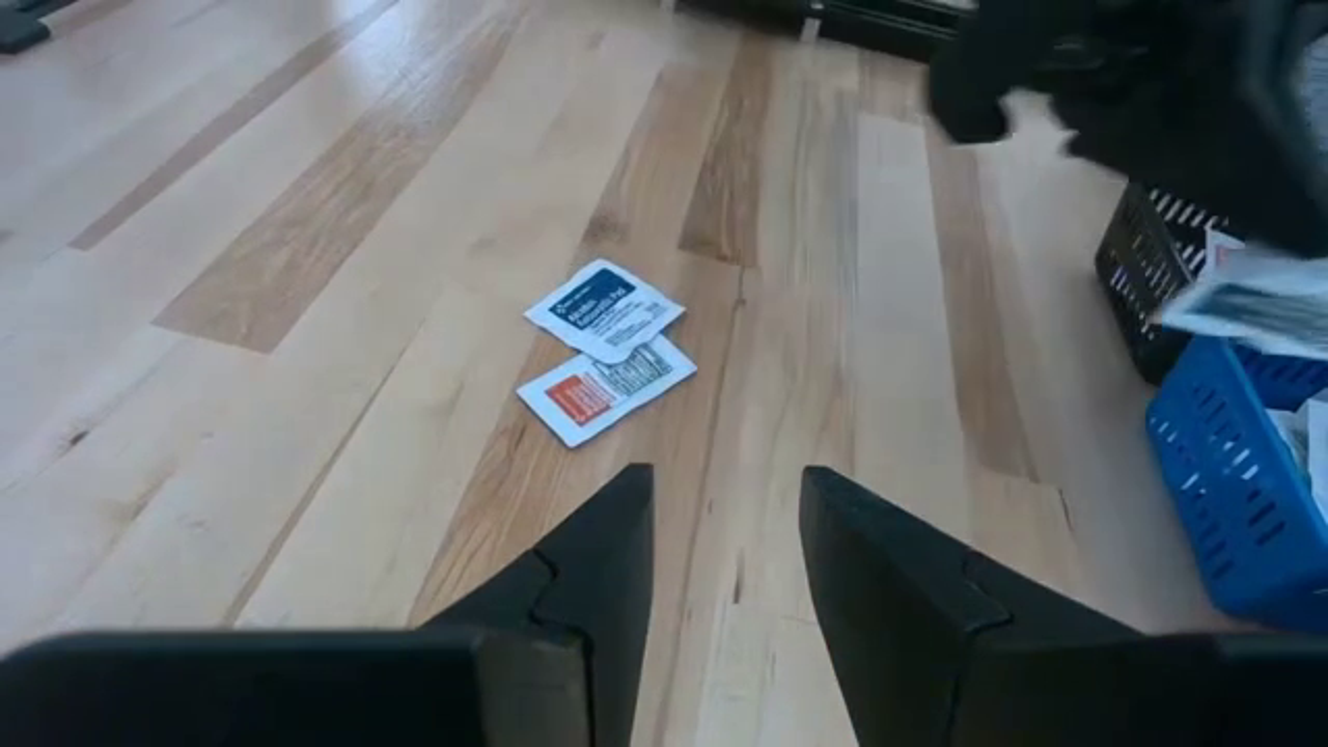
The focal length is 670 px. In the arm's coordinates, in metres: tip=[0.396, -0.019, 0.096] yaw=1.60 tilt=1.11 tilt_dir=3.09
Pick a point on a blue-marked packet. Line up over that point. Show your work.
Blue-marked packet: pixel (606, 312)
Where the gripper would land: (639, 699)
Gap right in the image ~ -0.019 m
Gap up in the image ~ 0.151 m
Image right, in the arm's axes = (cos(yaw), sin(yaw)) = (cos(1.60), sin(1.60)) = (-0.029, 1.000)
Image up, in the arm's axes = (-sin(yaw), cos(yaw)) = (-1.000, -0.029)
Move = gap right * image right + gap up * image up = -0.019 * (-0.029, 1.000) + 0.151 * (-1.000, -0.029) = (-0.150, -0.023) m
Goal = tip + move = (0.396, -0.019) + (-0.150, -0.023) = (0.246, -0.042) m
Distance to move = sqrt((-0.150)**2 + (-0.023)**2) = 0.152 m
Lined up already (within 0.02 m)? 0.152 >= 0.02, so no
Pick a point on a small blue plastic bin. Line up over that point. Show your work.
Small blue plastic bin: pixel (1252, 515)
Where the gripper would land: (639, 699)
Gap right in the image ~ 0.197 m
Gap up in the image ~ 0.054 m
Image right, in the arm's axes = (cos(yaw), sin(yaw)) = (cos(1.60), sin(1.60)) = (-0.029, 1.000)
Image up, in the arm's axes = (-sin(yaw), cos(yaw)) = (-1.000, -0.029)
Move = gap right * image right + gap up * image up = 0.197 * (-0.029, 1.000) + 0.054 * (-1.000, -0.029) = (-0.060, 0.195) m
Goal = tip + move = (0.396, -0.019) + (-0.060, 0.195) = (0.336, 0.176) m
Distance to move = sqrt((-0.060)**2 + 0.195**2) = 0.204 m
Lined up already (within 0.02 m)? 0.204 >= 0.02, so no
